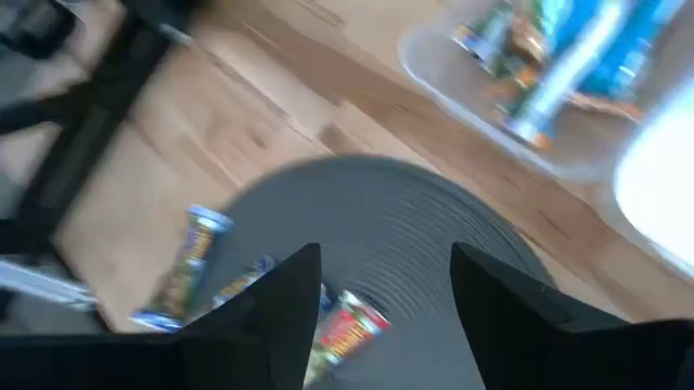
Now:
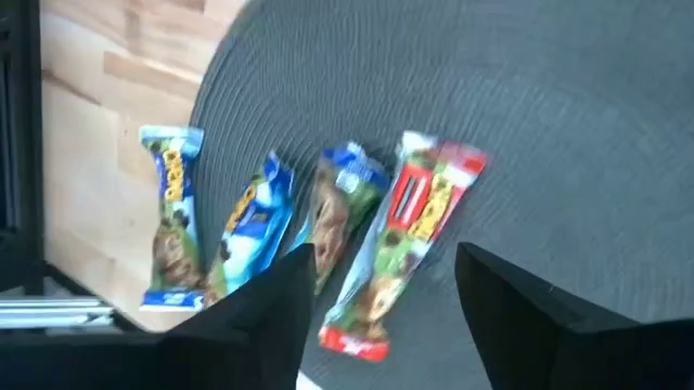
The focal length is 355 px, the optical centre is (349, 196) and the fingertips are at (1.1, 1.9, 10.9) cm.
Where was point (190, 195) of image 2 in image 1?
[205, 260]
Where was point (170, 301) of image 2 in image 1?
[153, 321]
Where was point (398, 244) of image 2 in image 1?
[322, 352]
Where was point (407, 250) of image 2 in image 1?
[326, 357]
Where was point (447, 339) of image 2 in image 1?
out of view
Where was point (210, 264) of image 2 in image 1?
[193, 307]
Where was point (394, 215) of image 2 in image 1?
[325, 334]
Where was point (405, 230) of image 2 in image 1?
[328, 345]
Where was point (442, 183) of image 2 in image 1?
[360, 327]
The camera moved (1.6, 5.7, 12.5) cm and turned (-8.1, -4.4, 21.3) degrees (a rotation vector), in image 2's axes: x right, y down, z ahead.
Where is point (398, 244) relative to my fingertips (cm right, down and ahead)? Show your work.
Match in image 1: (322, 352)
Lens distortion: small
With the camera's turn undone = (322, 352) rotated by (8.1, 4.4, -21.3) degrees = (396, 291)
Disparity in y = 291 − 244 = 47 px
Pixels from centre = 291 − 196 = 95 px
Depth = (focal length × move down − pixels from centre × move ahead) ÷ disparity = (355 × 5.7 − 95 × 12.5) ÷ 47 = (2023.5 − 1187.5) ÷ 47 = 836 ÷ 47 = 17.8 cm
Right of the camera = (x − centre x) × depth ÷ focal length = (398 − 349) × 17.8 ÷ 355 = 2.5 cm
Down from the camera = (y − centre y) × depth ÷ focal length = (244 − 196) × 17.8 ÷ 355 = 2.4 cm
Offset = (right, down, depth) − fingertips = (2.5, 2.4, 17.8) − (1.1, 1.9, 10.9) = (1.4, 0.5, 6.9) cm
Between the fingers? no
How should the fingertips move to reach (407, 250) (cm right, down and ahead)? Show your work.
Match in image 1: (326, 357)
Lens distortion: small
With the camera's turn undone = (326, 357) rotated by (8.1, 4.4, -21.3) degrees = (401, 294)
Disparity in y = 294 − 250 = 44 px
Pixels from centre = 294 − 196 = 98 px
Depth = (focal length × move down − pixels from centre × move ahead) ÷ disparity = (355 × 5.7 − 98 × 12.5) ÷ 44 = (2023.5 − 1225) ÷ 44 = 798.5 ÷ 44 = 18.1 cm
Right of the camera = (x − centre x) × depth ÷ focal length = (407 − 349) × 18.1 ÷ 355 = 3.0 cm
Down from the camera = (y − centre y) × depth ÷ focal length = (250 − 196) × 18.1 ÷ 355 = 2.8 cm
Offset = (right, down, depth) − fingertips = (3.0, 2.8, 18.1) − (1.1, 1.9, 10.9) = (1.9, 0.9, 7.2) cm
Between the fingers? no
